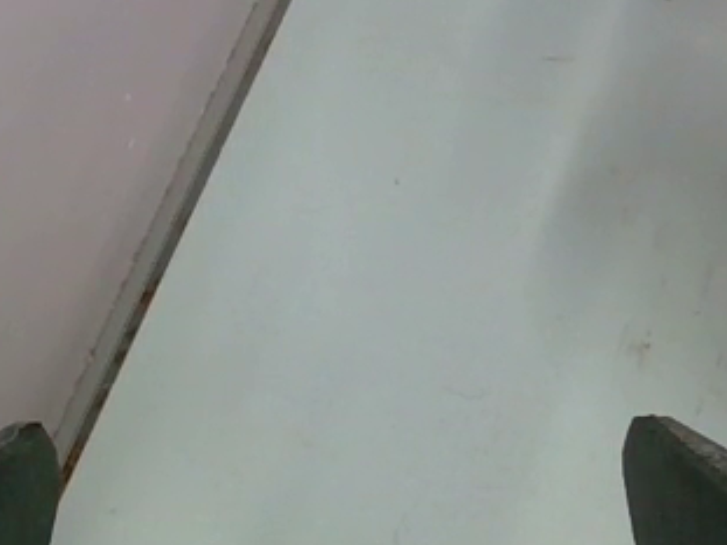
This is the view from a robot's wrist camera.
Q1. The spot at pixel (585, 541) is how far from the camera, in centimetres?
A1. 28.8

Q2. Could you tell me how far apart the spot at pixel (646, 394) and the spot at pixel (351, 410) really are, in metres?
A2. 0.092

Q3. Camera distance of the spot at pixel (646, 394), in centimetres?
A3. 30.0

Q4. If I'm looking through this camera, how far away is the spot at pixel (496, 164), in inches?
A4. 13.6

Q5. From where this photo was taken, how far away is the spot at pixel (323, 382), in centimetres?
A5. 33.3

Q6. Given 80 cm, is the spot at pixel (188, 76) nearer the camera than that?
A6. Yes.

